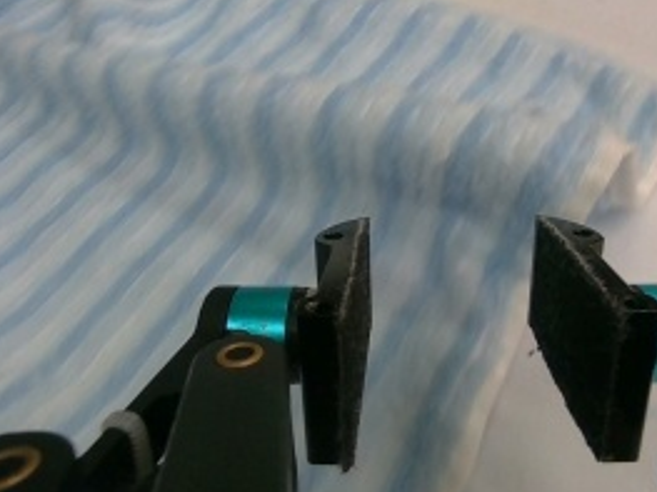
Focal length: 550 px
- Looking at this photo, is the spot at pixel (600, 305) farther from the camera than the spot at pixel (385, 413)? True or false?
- false
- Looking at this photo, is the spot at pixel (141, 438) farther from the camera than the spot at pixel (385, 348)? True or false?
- false
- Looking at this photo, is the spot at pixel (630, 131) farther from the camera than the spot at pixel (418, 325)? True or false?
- true
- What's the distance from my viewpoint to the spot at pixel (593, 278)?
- approximately 0.075 m
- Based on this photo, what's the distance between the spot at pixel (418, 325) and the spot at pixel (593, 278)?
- approximately 0.073 m
